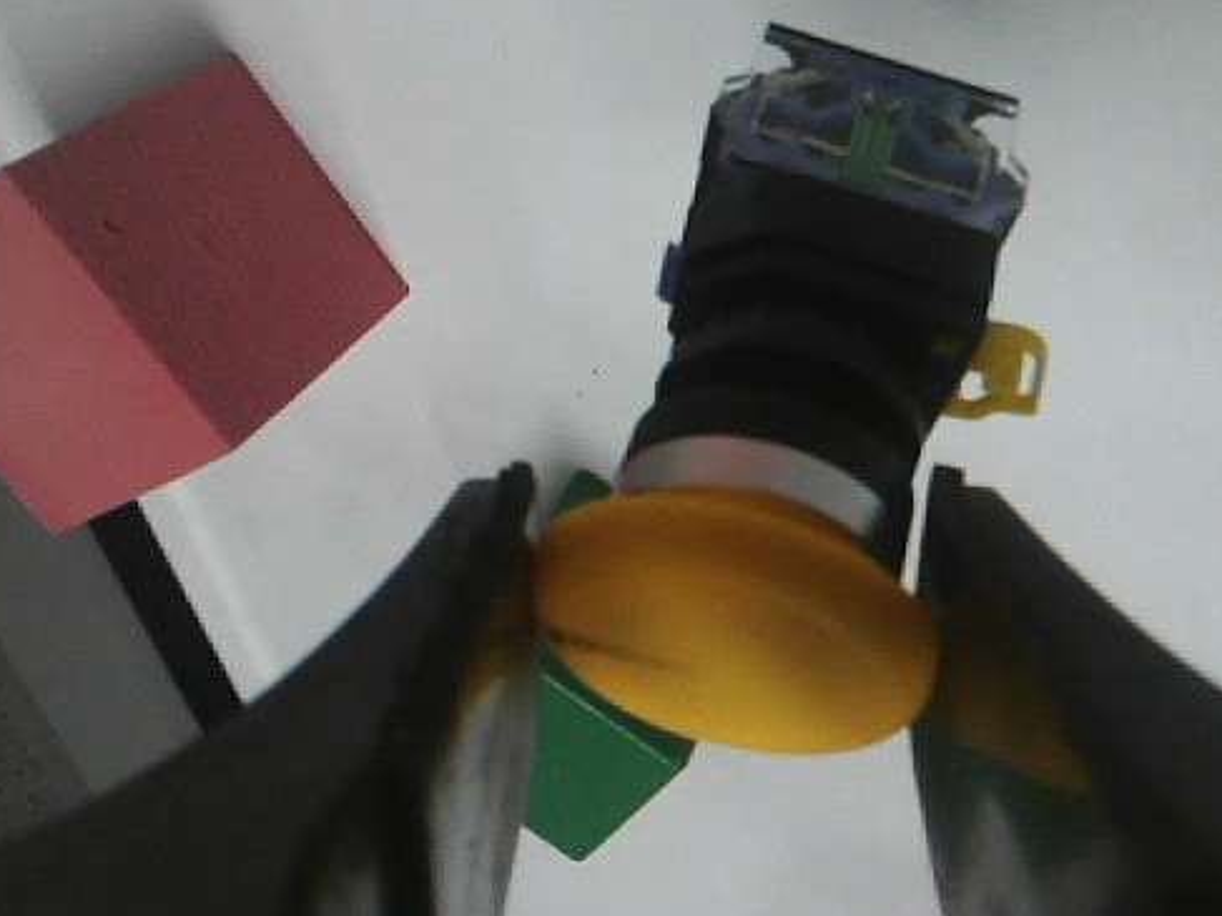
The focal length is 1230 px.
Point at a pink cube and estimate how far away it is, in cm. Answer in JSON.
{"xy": [146, 284], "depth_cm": 21.0}
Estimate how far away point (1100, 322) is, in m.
0.215
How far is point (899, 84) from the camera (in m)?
0.134
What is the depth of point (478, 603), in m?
0.096
